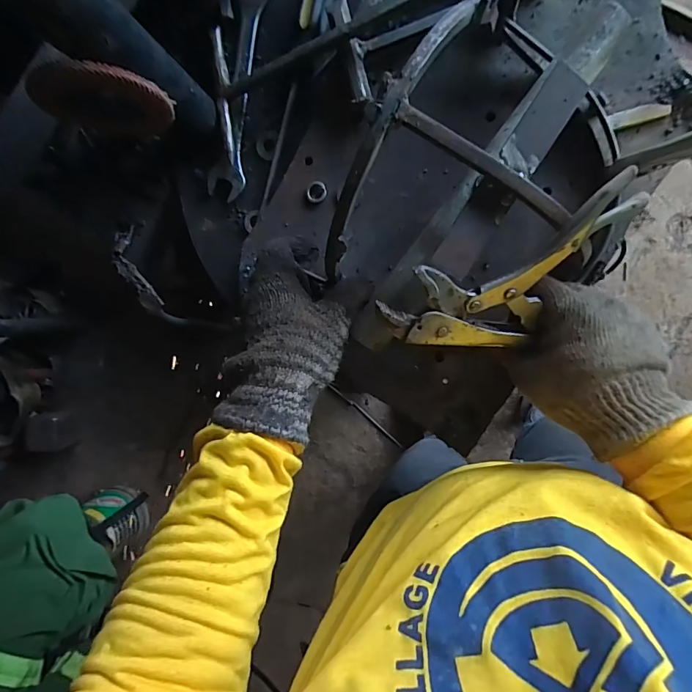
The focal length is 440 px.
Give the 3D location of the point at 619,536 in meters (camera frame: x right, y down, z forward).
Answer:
(0.154, 0.107, 0.247)

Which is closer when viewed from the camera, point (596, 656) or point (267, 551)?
point (596, 656)

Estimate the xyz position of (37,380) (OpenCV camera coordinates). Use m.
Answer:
(-0.889, 0.100, 1.268)

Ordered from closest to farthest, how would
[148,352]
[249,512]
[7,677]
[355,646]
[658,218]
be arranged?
[355,646] < [249,512] < [7,677] < [658,218] < [148,352]

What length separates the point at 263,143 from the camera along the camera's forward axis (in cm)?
43.0

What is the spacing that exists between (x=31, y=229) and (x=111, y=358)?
0.410m

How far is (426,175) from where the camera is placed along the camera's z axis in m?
0.384

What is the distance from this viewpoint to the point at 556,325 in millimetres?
302

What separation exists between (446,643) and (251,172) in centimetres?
41.0

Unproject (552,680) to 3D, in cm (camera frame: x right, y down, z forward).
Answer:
(8.8, 14.3, 18.7)

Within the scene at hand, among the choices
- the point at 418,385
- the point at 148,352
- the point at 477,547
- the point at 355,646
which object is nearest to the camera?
the point at 355,646

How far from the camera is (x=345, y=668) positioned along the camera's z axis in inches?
8.54

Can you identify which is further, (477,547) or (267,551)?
(267,551)

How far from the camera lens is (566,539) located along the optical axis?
235 mm

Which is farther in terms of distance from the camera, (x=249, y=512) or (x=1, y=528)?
(x=1, y=528)

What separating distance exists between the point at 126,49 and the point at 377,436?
1.072 metres

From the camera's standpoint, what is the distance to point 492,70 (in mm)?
370

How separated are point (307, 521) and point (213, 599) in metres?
1.071

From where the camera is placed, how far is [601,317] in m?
0.292

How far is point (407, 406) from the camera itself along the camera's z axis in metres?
0.405

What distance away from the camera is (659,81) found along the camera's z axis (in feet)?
1.126

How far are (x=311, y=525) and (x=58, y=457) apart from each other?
804mm

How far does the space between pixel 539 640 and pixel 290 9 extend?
519 millimetres
